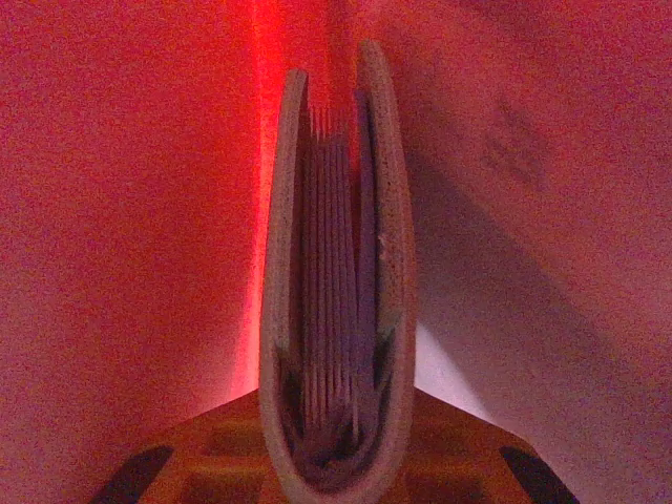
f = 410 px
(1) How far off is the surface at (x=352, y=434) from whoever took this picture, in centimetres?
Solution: Roughly 5.8 cm
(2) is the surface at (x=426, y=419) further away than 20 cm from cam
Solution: No
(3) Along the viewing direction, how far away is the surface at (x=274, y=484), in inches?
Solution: Roughly 2.1 in
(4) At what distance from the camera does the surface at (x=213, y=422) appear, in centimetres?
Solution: Roughly 7.1 cm
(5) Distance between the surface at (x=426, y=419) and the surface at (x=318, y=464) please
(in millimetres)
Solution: Roughly 25 mm
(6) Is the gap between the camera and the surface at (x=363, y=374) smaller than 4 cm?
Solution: No
